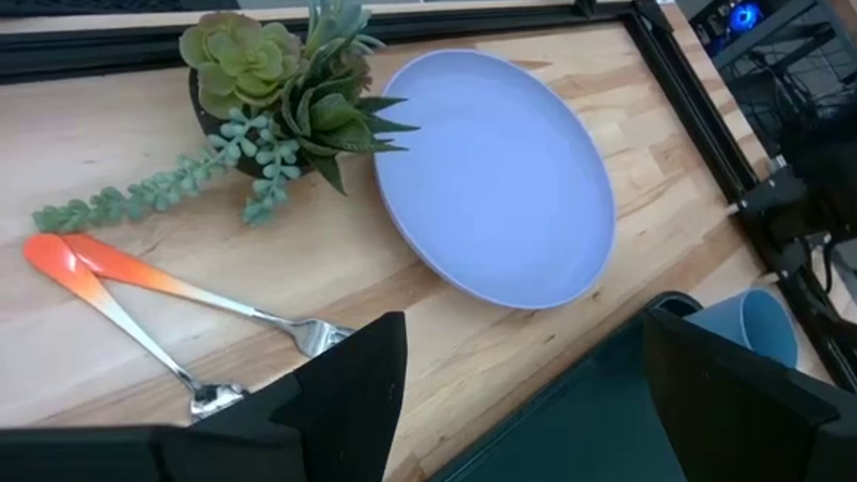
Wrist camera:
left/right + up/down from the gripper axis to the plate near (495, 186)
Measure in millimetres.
Right 5 mm; down 45 mm
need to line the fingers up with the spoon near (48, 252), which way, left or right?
Left
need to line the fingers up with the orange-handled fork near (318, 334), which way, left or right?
Left
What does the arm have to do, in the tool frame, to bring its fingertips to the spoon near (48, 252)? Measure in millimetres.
Left 251 mm; down 38 mm; forward 151 mm
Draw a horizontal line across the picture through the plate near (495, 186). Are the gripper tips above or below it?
Below
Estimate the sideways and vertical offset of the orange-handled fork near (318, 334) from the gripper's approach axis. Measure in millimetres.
Left 120 mm; down 111 mm
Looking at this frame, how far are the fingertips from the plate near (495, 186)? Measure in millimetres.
356 mm
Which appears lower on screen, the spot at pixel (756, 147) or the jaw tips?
The jaw tips
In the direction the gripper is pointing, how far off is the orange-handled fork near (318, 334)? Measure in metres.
0.190 m
